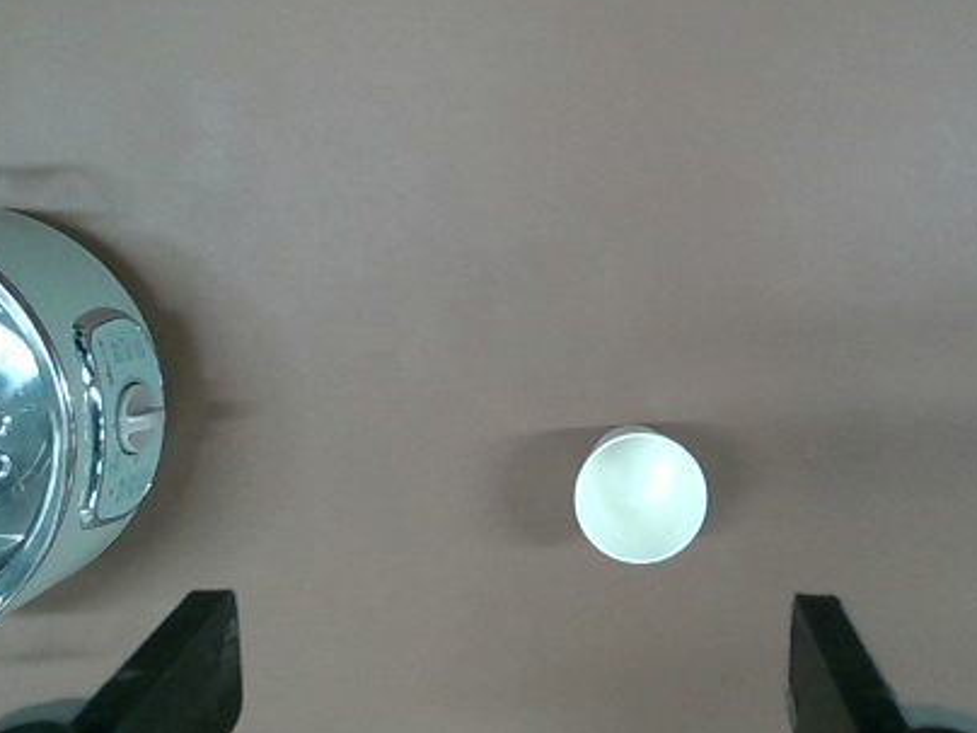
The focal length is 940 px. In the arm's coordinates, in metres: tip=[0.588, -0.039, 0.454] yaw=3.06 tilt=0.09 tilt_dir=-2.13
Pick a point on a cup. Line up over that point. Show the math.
Cup: at (639, 480)
Where the gripper would land: (532, 379)
Gap right in the picture ≈ 0.064 m
Gap up in the picture ≈ -0.056 m
Picture right, in the arm's axes = (cos(yaw), sin(yaw)) = (cos(3.06), sin(3.06)) = (-0.997, 0.082)
Picture up, in the arm's axes = (-sin(yaw), cos(yaw)) = (-0.082, -0.997)
Move = gap right × picture right + gap up × picture up = 0.064 × (-0.997, 0.082) + (-0.056) × (-0.082, -0.997) = (-0.059, 0.061) m
Target = tip + move = (0.588, -0.039) + (-0.059, 0.061) = (0.529, 0.022) m
Length of the move = √((-0.059)² + 0.061²) = 0.085 m
Lined up before the move (within 0.02 m)? 0.085 ≥ 0.02, so no
